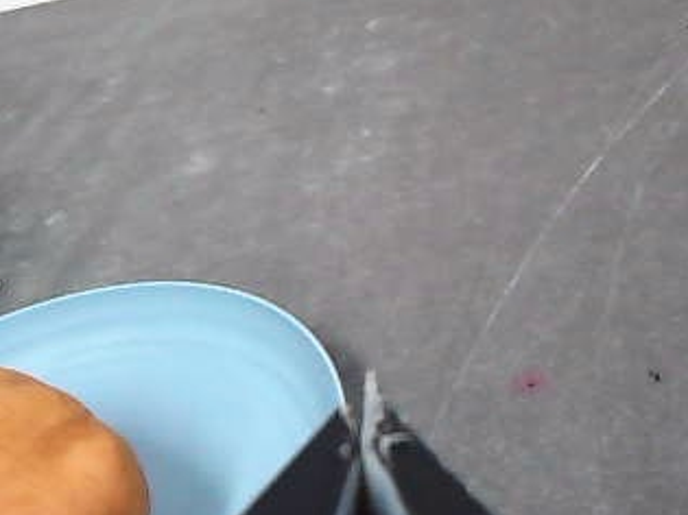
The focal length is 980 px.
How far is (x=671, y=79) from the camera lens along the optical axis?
43.9 cm

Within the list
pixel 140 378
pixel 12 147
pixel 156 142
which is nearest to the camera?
pixel 140 378

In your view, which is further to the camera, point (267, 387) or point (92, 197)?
point (92, 197)

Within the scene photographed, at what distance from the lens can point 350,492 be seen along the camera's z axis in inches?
4.19

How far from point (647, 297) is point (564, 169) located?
0.303 feet

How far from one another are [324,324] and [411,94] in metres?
0.18

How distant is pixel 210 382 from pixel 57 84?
1.204 ft

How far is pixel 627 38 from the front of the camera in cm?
48.3

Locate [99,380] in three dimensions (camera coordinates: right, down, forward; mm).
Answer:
(-86, 44, 351)

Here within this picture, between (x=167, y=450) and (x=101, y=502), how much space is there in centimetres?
6.9

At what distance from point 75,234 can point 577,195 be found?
231 millimetres

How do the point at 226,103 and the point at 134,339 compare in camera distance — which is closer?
the point at 134,339

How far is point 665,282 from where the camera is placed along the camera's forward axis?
32.8 centimetres

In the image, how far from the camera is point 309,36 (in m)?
0.60

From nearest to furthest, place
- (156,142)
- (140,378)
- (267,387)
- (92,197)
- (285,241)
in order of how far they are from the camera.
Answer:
(267,387) < (140,378) < (285,241) < (92,197) < (156,142)

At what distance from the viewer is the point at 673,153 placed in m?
0.39

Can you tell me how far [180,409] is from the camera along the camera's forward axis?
33.0 cm

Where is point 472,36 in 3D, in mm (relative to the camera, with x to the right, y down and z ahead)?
(70, -121, 534)

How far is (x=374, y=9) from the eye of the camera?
607 millimetres

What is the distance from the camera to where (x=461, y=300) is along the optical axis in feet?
1.14

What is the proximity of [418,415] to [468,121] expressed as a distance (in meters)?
0.19

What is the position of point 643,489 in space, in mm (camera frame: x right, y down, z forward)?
(80, 62, 263)

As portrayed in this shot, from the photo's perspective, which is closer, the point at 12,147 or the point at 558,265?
the point at 558,265
